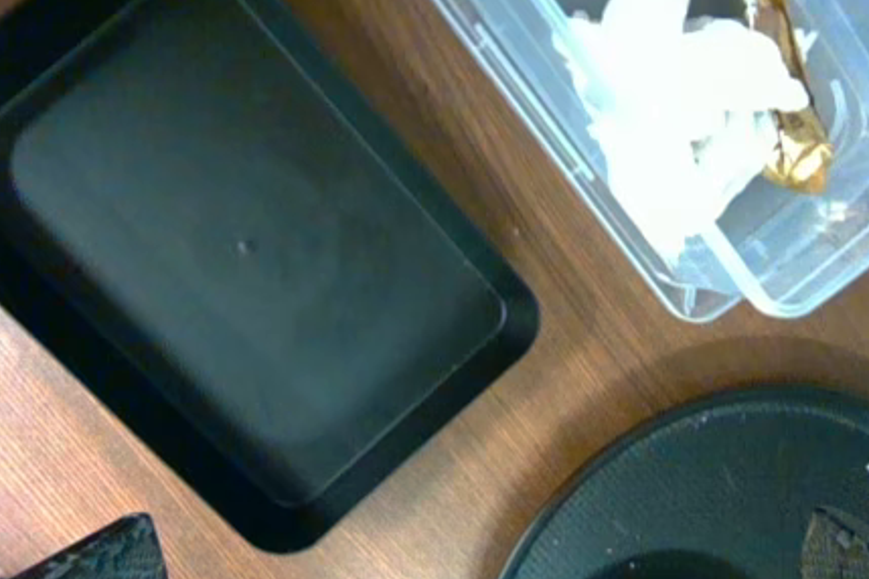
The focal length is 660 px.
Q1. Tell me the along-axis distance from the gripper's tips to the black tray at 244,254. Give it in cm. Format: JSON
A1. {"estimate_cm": 25.4}

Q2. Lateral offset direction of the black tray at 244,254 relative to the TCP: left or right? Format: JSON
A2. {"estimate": "left"}

